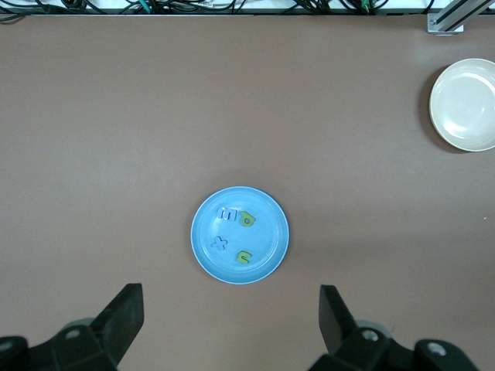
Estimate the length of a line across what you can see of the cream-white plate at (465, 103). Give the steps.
Real size: about 19.3 cm
Edges: (461, 60), (461, 149)
Size in the image = 149 - 60 = 89 px
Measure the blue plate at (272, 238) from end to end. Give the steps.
Real size: about 20.1 cm
Edges: (190, 235), (289, 235)
Size in the image = 289 - 190 = 99 px
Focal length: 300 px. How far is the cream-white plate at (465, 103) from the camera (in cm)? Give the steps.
Depth = focal length * real size / size in the image = 300 * 19.3 / 89 = 65.1 cm
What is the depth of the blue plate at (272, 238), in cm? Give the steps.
Depth = focal length * real size / size in the image = 300 * 20.1 / 99 = 60.9 cm
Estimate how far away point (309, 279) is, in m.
0.643
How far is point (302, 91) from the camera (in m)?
0.645
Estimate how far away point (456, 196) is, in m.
0.663
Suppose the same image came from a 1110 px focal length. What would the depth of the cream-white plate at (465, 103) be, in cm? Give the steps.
Depth = focal length * real size / size in the image = 1110 * 19.3 / 89 = 240.7 cm
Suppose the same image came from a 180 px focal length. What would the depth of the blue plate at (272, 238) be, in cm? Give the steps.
Depth = focal length * real size / size in the image = 180 * 20.1 / 99 = 36.5 cm
